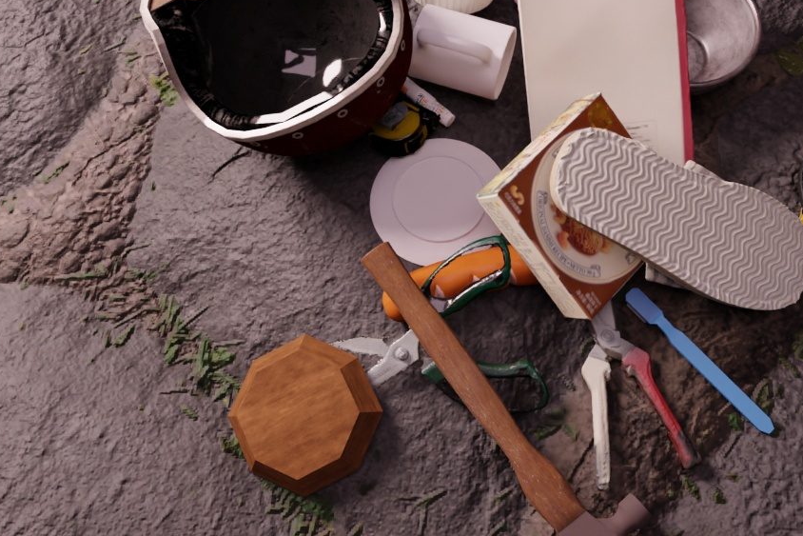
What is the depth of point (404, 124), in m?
0.836
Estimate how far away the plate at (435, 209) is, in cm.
83.7
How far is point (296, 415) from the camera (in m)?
0.730
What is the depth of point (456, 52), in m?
0.809
